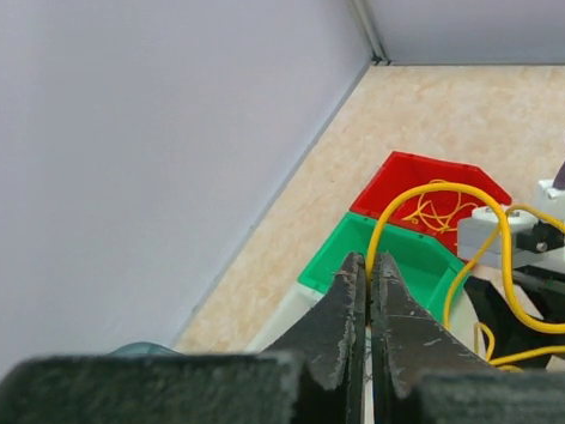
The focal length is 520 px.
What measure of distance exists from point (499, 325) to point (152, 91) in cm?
59.0

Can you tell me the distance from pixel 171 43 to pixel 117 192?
22.3 cm

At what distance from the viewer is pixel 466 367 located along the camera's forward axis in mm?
71

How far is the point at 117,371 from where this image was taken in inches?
1.40

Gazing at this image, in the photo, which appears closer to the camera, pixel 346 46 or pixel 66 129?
pixel 66 129

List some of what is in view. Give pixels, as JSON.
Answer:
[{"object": "yellow cable", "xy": [508, 262]}]

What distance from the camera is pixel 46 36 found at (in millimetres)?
654

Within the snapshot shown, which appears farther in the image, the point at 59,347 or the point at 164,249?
the point at 164,249

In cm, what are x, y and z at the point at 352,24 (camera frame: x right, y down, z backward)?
(14.5, -38.5, -104.6)

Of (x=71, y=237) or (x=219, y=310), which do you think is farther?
(x=219, y=310)

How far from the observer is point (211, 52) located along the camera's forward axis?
2.675 feet

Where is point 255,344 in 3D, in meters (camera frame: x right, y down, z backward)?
(-0.004, 0.021, -0.086)

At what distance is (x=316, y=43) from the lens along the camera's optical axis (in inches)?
38.53

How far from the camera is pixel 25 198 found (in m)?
0.67

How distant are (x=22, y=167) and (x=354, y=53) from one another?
66.7cm

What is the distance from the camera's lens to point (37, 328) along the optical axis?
701 mm

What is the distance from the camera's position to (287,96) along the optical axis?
3.092 ft

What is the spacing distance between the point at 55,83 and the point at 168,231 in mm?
255
